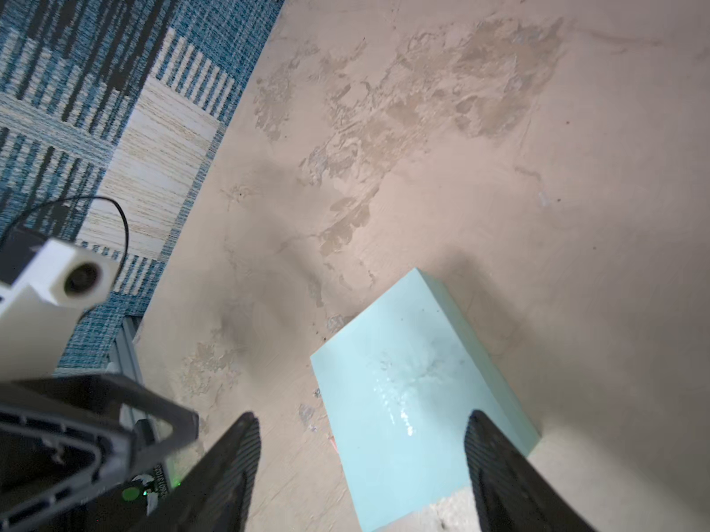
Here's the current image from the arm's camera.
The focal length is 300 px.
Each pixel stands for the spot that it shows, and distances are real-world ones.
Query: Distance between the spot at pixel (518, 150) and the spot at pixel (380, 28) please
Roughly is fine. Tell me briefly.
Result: approx 21 cm
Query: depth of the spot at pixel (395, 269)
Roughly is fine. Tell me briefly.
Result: The camera is 22 cm from the spot at pixel (395, 269).
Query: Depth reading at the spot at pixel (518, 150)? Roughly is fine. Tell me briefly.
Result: That's 18 cm.
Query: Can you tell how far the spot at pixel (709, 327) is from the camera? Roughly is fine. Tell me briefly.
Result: Depth: 12 cm.
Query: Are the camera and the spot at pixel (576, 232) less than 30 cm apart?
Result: yes
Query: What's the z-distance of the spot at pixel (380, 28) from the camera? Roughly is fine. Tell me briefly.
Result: About 30 cm.
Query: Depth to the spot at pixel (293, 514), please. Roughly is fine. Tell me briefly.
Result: About 22 cm from the camera.
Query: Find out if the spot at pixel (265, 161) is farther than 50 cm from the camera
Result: no
